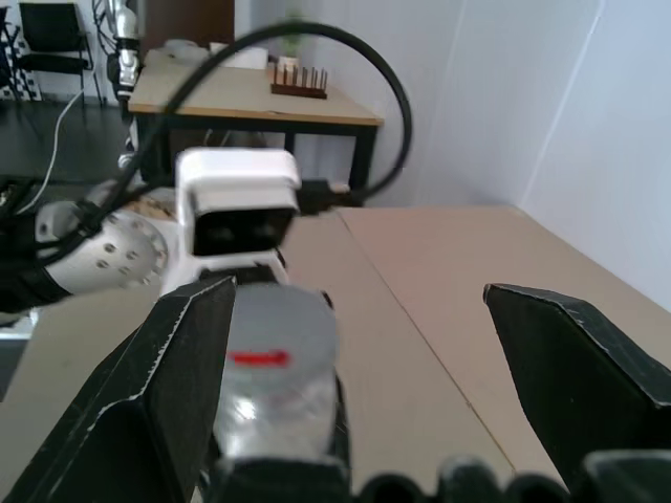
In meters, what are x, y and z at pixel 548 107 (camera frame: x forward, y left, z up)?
(0.787, -0.417, 0.275)

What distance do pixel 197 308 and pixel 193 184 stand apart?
0.292 ft

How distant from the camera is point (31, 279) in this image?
252 millimetres

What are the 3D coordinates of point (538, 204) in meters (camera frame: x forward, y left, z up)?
(0.822, -0.413, 0.092)

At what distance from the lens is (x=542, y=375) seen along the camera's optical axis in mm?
79

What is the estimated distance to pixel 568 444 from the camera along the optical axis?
7.2cm

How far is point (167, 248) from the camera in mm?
269

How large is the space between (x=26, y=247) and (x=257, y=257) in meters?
0.158

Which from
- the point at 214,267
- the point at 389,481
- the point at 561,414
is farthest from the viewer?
the point at 214,267

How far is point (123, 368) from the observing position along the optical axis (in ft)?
0.200

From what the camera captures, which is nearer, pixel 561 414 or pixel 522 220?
pixel 561 414

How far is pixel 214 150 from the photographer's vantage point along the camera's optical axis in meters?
0.161

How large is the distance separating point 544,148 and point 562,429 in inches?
33.43

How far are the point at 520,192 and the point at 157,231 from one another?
792mm

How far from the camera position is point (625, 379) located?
60mm

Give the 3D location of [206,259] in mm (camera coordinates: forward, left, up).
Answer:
(182, 55, -4)

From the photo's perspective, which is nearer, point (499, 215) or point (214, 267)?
point (214, 267)

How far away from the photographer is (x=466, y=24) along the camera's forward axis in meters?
0.983

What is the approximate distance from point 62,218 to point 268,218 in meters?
0.162

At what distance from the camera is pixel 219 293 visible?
0.303 ft

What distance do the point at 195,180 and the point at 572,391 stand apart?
0.437 ft

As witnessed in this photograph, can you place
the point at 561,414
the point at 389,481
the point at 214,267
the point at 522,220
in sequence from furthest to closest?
the point at 522,220, the point at 214,267, the point at 561,414, the point at 389,481

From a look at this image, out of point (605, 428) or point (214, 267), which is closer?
point (605, 428)
